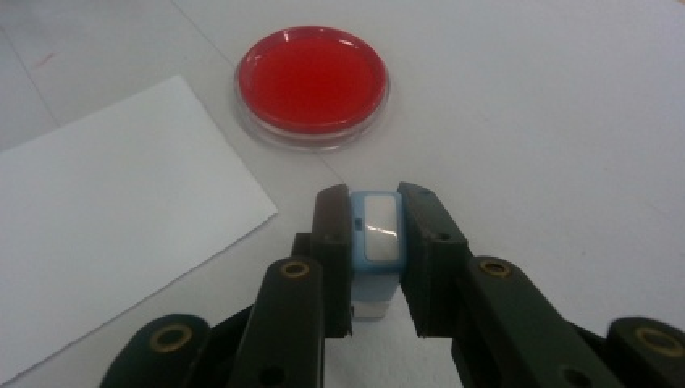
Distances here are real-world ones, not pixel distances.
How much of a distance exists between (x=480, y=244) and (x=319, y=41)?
0.137 m

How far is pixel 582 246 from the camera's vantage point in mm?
157

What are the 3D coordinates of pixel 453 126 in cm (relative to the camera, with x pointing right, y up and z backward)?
(6.0, 3.6, -18.8)

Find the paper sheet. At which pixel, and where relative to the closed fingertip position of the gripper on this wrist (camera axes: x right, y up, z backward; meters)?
(104, 219), offset (-0.112, -0.004, -0.039)

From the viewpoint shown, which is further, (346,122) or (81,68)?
(81,68)

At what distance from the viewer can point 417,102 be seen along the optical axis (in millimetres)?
195

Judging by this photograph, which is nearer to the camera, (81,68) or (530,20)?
(81,68)

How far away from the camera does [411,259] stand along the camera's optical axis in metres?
0.084

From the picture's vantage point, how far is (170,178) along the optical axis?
163 mm

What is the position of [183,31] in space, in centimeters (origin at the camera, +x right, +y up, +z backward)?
(-9.7, 10.0, -21.5)

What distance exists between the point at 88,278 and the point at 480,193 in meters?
0.173

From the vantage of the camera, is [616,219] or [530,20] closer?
[616,219]

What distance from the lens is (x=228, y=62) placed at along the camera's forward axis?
0.204m

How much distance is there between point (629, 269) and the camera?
0.153 metres

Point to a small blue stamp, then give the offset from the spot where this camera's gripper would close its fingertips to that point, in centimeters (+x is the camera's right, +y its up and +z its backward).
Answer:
(377, 231), offset (0.0, -0.3, 2.3)

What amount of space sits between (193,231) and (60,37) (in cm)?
15.9

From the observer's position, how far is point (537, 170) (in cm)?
17.6

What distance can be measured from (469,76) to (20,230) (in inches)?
9.27

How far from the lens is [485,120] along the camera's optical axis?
0.627 ft

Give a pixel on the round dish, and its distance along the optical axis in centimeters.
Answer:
(312, 86), 17.9 centimeters
